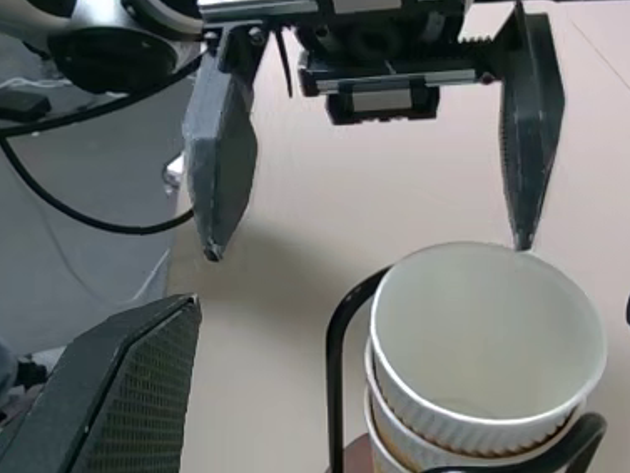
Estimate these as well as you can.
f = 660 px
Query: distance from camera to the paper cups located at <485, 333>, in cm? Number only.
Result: 22.2
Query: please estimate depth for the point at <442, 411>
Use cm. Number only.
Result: 17.2
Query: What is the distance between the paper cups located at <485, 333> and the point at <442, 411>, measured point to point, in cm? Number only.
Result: 5.8
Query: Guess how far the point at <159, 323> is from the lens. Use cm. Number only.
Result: 8.9
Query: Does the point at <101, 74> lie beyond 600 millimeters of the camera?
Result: nope
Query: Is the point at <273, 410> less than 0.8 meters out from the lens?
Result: yep
